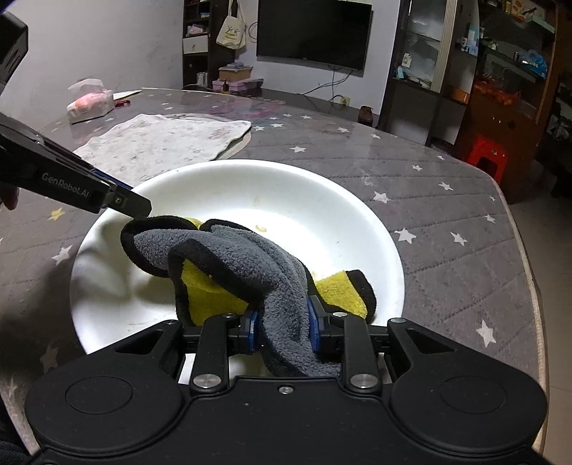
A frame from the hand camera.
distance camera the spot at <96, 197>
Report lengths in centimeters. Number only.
12.4
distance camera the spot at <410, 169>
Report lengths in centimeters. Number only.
38.7
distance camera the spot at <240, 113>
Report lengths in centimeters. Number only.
52.0
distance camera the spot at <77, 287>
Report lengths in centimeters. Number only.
12.9
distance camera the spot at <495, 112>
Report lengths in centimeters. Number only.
146.0
